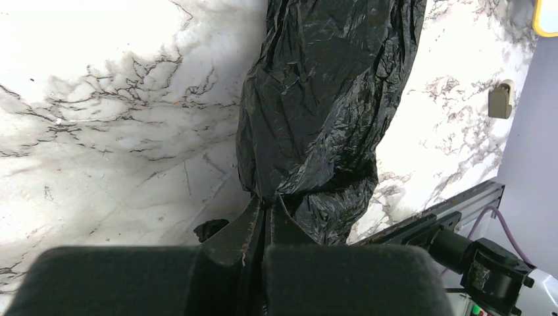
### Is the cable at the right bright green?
No, it's purplish

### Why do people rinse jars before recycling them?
To remove leftover food

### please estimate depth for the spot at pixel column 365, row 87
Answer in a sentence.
Judging by eye, the spot at pixel column 365, row 87 is 19.0 centimetres from the camera.

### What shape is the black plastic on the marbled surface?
Long and crumpled

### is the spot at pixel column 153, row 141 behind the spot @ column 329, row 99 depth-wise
yes

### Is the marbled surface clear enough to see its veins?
Yes, the grey veins show up clearly in the light.

